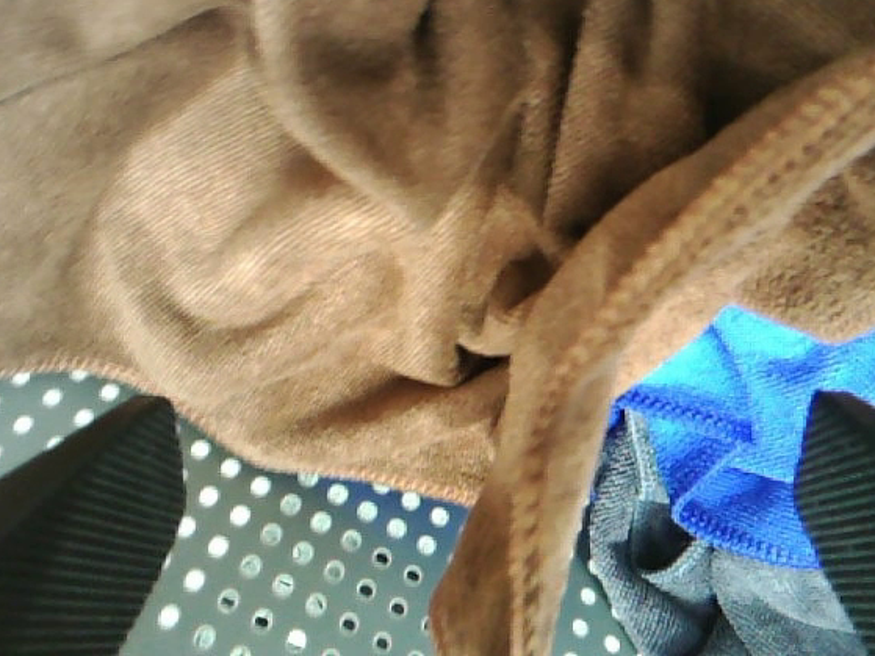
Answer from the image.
Prompt: Which of the blue cloth @ x=759, y=423 and the towel @ x=307, y=218 is the closer one to the gripper's fingertips?
Response: the towel

Prompt: Someone wants to drag the grey cloth @ x=666, y=594 to the towel @ x=307, y=218. Do they drag it right or left in the picture?
Response: left

Prompt: For the towel @ x=307, y=218 to reach the grey cloth @ x=666, y=594, which vertical direction in the image does it need to move?
Response: down

